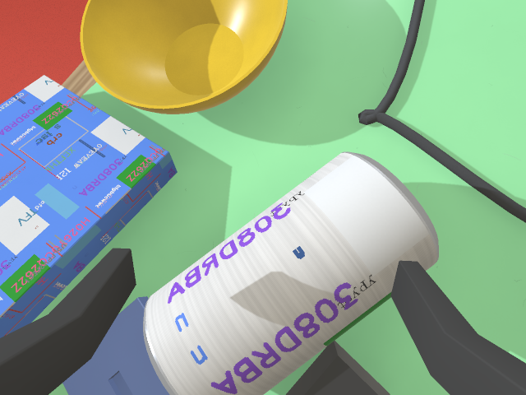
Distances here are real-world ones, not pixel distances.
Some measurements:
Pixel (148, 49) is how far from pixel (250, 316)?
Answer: 0.201 metres
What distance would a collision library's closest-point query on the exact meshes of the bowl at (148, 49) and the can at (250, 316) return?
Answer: 0.063 metres
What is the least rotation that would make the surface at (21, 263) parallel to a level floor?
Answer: 17°
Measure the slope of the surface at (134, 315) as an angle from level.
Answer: 0°
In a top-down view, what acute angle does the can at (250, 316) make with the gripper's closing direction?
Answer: 38°
